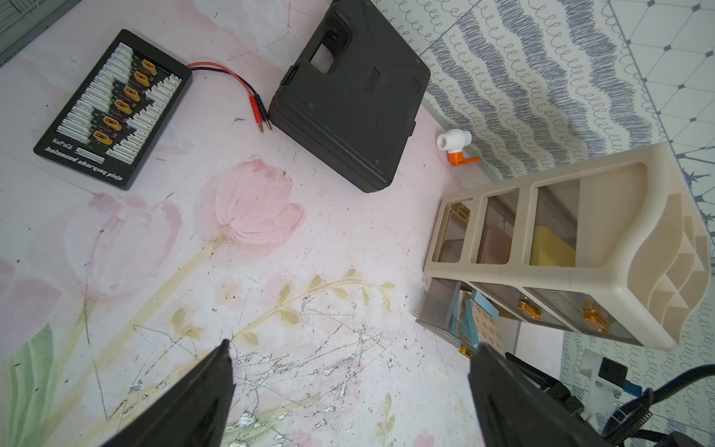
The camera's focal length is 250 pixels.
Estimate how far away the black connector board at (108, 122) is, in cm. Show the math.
True size ≈ 14.2 cm
Edges: (79, 171), (154, 47)
Apparent size = √((154 - 79)² + (171 - 47)²) = 145 px
Distance from the camera = focal length · true size / apparent size = 250 · 14.2 / 145 = 24.5 cm
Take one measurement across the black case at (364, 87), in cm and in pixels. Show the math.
True size ≈ 23.0 cm
Edges: (319, 158), (399, 34)
Apparent size = √((399 - 319)² + (158 - 34)²) = 148 px
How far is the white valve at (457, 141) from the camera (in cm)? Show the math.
True size ≈ 7.3 cm
Edges: (436, 141), (471, 141)
Apparent size = 471 - 436 = 35 px
Distance from the camera = focal length · true size / apparent size = 250 · 7.3 / 35 = 52.1 cm
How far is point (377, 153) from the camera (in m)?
0.348
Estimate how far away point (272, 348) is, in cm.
31.0
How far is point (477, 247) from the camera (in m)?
0.392
